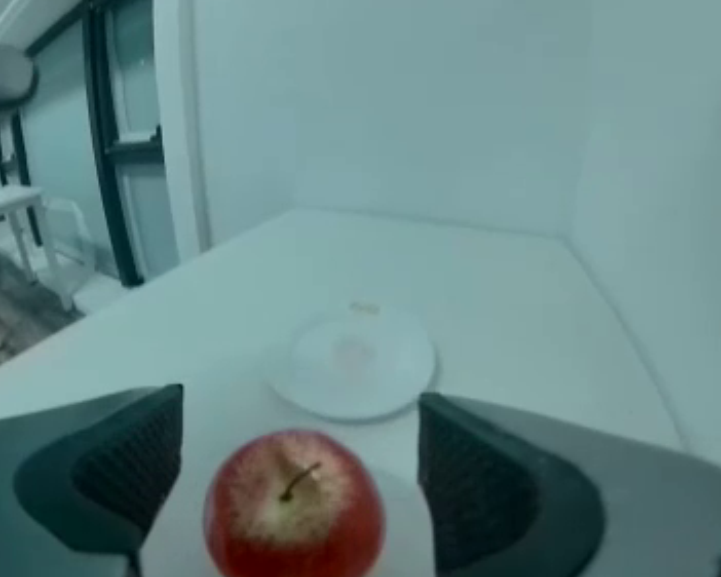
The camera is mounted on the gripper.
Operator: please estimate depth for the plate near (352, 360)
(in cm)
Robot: 28.8 centimetres.
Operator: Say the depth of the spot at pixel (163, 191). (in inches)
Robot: 49.2 inches.
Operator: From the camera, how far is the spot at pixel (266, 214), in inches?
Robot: 30.5 inches.
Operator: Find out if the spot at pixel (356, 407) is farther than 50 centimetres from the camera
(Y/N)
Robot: N.
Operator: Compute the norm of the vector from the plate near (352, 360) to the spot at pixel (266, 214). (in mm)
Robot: 603 millimetres.
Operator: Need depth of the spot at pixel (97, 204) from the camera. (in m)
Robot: 1.437 metres.
